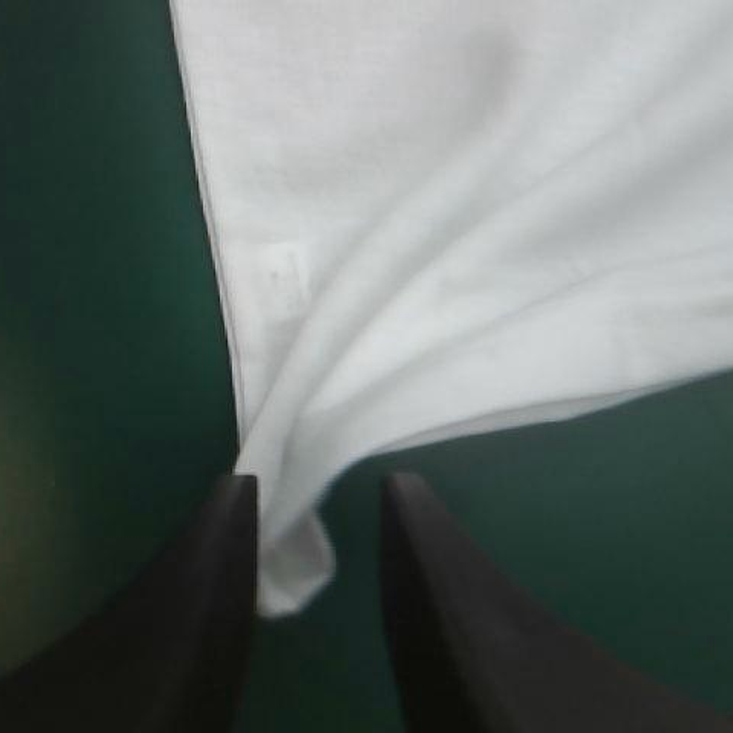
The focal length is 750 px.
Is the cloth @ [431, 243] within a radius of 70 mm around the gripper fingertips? No.
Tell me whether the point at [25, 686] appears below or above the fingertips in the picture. Below.
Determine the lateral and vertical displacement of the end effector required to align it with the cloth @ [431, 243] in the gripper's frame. 27 mm right; 26 mm up.
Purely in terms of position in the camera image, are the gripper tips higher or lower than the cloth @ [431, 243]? Lower.
